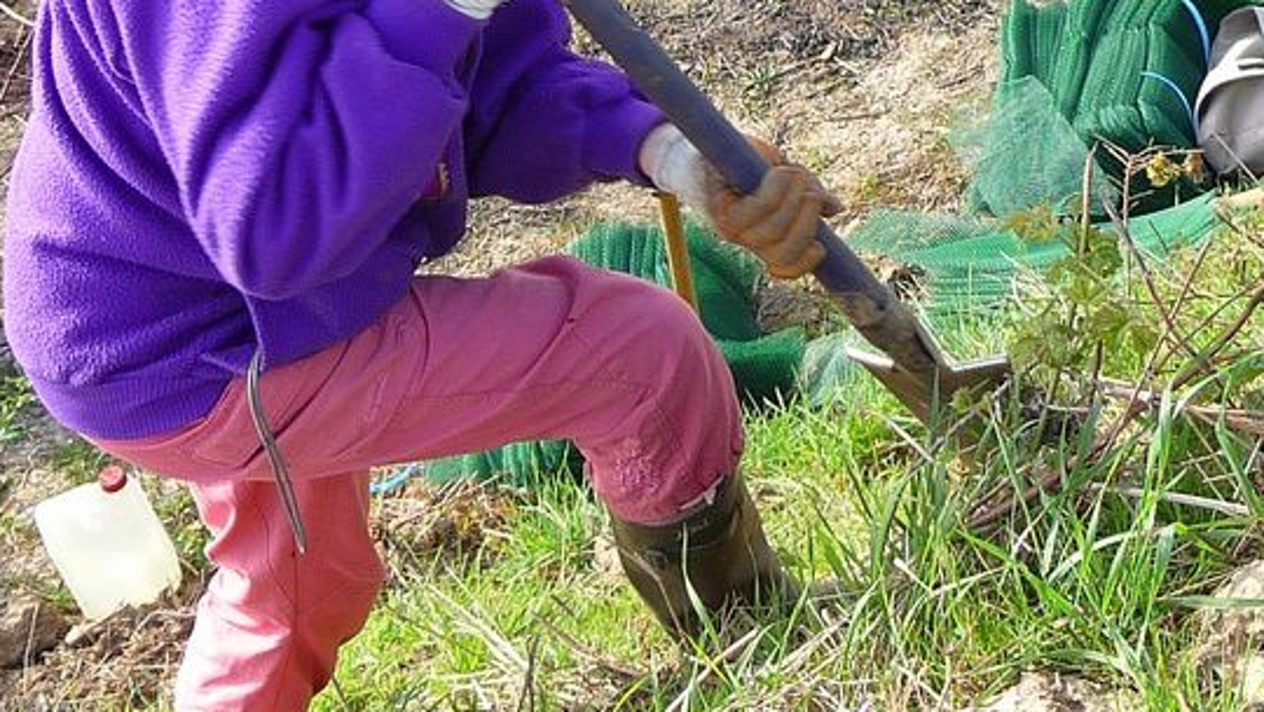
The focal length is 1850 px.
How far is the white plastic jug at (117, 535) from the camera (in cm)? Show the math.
Endpoints: (78, 485), (140, 607)
True span ~ 27.4 cm
Span in pixels = sqrt((140 - 78)**2 + (607 - 485)**2) = 137 px
Distance = focal length * true span / span in pixels = 1850 * 27.4 / 137 = 370.0 cm
